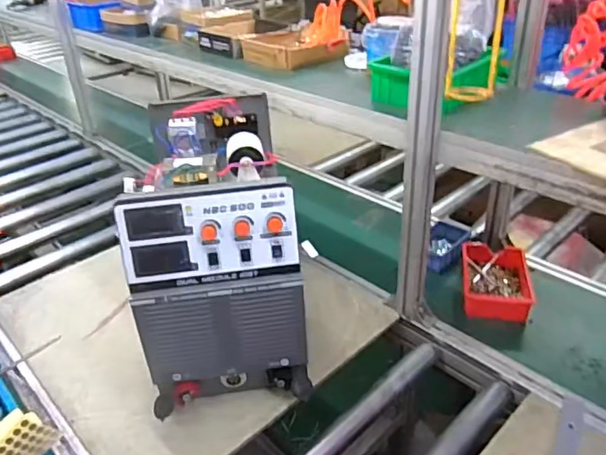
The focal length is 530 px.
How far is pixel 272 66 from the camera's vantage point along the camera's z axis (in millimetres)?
1259

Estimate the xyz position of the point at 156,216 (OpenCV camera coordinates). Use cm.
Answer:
(-21.4, -1.6, 76.9)

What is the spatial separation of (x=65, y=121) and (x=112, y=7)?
756 mm

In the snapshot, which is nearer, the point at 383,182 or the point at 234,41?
the point at 234,41

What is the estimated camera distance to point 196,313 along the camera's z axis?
31.99 inches

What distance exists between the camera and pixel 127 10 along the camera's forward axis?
167.2cm

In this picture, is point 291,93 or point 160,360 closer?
point 160,360

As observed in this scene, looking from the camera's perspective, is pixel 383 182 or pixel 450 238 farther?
pixel 383 182

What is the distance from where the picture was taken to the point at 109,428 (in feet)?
2.915

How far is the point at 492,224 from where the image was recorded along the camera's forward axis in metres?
1.300

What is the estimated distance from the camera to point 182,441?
870 millimetres

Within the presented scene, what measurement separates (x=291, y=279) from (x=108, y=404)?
41.4cm

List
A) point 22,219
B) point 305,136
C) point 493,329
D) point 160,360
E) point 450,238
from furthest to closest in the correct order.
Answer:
point 305,136 → point 22,219 → point 450,238 → point 493,329 → point 160,360

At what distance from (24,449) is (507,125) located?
1.020 m

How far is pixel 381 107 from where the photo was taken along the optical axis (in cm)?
103.0

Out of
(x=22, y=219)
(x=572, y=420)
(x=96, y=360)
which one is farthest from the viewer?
(x=22, y=219)

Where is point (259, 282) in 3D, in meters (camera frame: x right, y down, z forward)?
(-0.068, 0.085, 0.814)

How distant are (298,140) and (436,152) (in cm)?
125.9

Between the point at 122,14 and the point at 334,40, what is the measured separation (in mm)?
768

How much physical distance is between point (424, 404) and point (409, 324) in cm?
40.5

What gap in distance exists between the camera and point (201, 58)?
1.454m

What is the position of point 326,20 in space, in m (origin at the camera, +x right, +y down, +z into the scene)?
(0.059, -0.514, 1.303)

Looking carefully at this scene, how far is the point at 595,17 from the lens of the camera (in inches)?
39.88
